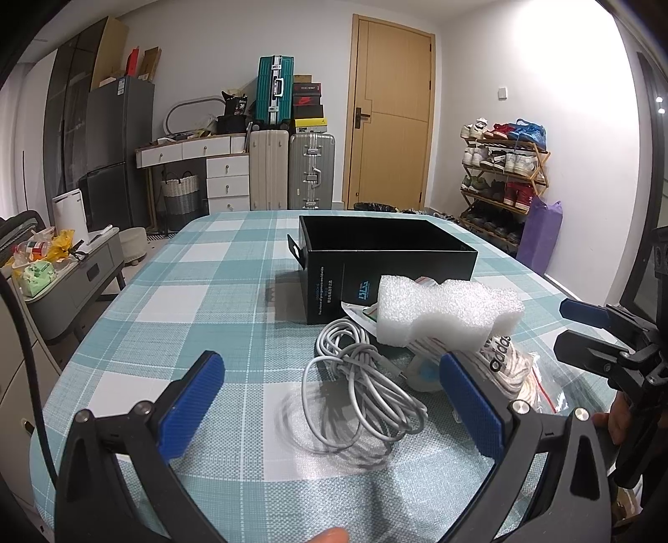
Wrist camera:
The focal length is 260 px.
The camera's distance to pixel (384, 125) comes out to 2163 mm.
Of pixel (349, 307) and pixel (300, 144), the camera is closer to pixel (349, 307).
The distance from pixel (384, 125) to pixel (188, 381) is 2645 mm.
Pixel (188, 381) sits 81 mm from the camera.
Measured from the camera, the farther of pixel (550, 271) and pixel (363, 432) is pixel (550, 271).
Relative to the camera, pixel (157, 290) sits at a depth of 263 mm.
